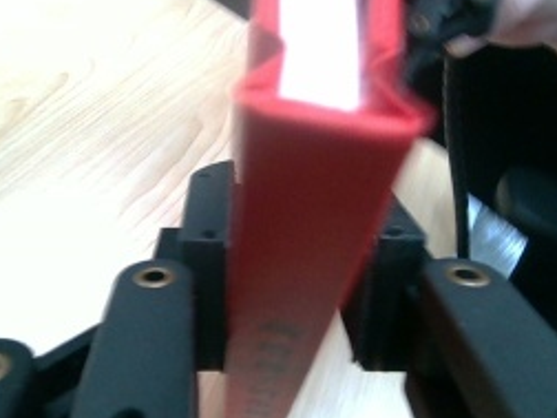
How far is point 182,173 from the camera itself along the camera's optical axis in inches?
13.78

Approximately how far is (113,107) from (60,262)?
0.147 metres

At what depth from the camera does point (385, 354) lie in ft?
0.276

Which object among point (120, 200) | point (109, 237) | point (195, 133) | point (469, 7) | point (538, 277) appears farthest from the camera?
point (538, 277)

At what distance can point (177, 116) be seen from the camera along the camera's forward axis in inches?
15.26

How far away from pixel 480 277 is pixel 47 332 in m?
0.225

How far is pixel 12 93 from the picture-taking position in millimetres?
321

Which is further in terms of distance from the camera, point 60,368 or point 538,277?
point 538,277

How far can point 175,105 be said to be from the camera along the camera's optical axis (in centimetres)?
39.6

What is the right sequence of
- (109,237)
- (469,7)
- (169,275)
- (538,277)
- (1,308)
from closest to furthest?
(169,275), (469,7), (1,308), (109,237), (538,277)

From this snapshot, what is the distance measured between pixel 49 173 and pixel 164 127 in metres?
0.105

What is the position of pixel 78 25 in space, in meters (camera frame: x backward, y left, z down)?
(-0.401, 0.176, -0.161)

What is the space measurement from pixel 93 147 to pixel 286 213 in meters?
0.301

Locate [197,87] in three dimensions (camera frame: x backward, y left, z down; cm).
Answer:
(-42.4, 7.3, -11.0)

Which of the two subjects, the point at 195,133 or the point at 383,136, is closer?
the point at 383,136

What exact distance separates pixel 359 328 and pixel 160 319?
38 millimetres

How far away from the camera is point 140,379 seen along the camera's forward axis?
0.053 meters

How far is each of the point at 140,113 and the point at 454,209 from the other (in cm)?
31.0

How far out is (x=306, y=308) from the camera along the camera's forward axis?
73 millimetres

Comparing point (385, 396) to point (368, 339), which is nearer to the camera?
point (368, 339)

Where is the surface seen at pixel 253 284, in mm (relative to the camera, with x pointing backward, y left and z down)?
(-70, 4, 11)

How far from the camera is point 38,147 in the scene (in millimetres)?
303

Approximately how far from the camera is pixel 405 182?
18.70 inches
